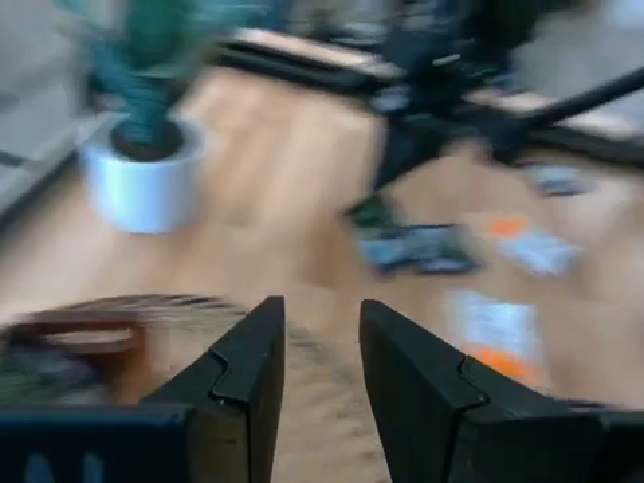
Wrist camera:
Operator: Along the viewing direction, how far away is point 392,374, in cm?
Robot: 8.4 cm.
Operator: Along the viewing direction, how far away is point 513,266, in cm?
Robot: 44.3 cm.
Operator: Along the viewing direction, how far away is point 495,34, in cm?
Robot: 36.2 cm.
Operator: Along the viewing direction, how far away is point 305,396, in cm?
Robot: 29.6 cm.
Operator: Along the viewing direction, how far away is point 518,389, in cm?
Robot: 6.6 cm.
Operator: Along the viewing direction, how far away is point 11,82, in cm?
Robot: 196.3 cm.
